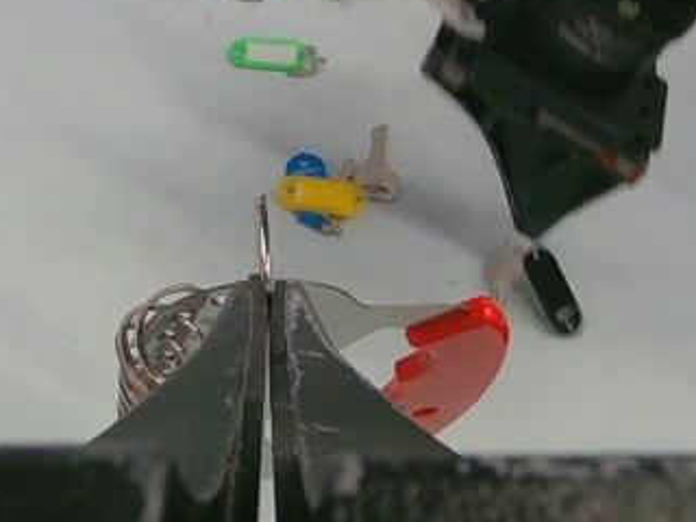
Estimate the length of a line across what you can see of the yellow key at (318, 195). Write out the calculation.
True span ≈ 4.7 cm
Endpoints: (276, 192), (363, 200)
Apparent span = √((363 − 276)² + (200 − 192)²) = 87 px
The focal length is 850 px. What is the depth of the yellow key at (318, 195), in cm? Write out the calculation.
Distance = focal length × true span / apparent span = 850 × 4.7 / 87 = 45.9 cm
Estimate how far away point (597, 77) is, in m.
0.321
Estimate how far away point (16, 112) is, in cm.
49.4
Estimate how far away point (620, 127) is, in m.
0.329
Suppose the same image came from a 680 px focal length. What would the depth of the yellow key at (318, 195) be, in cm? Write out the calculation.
Distance = focal length × true span / apparent span = 680 × 4.7 / 87 = 36.7 cm
